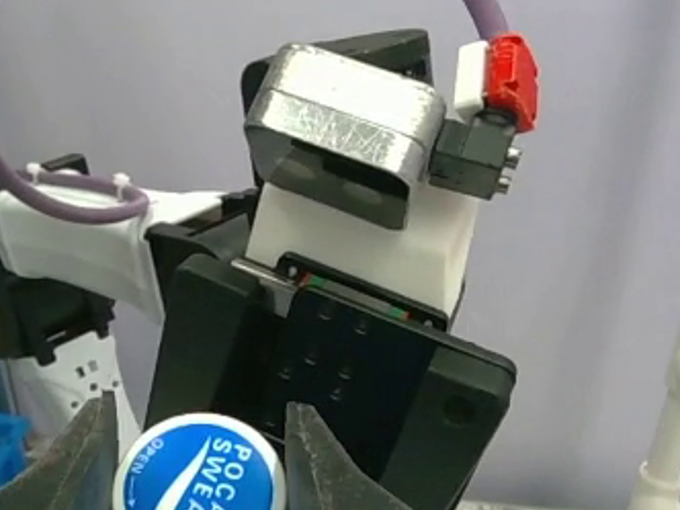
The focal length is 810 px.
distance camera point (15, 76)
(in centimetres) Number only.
70.7

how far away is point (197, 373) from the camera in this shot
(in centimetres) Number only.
21.0

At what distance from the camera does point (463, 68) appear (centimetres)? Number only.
19.7

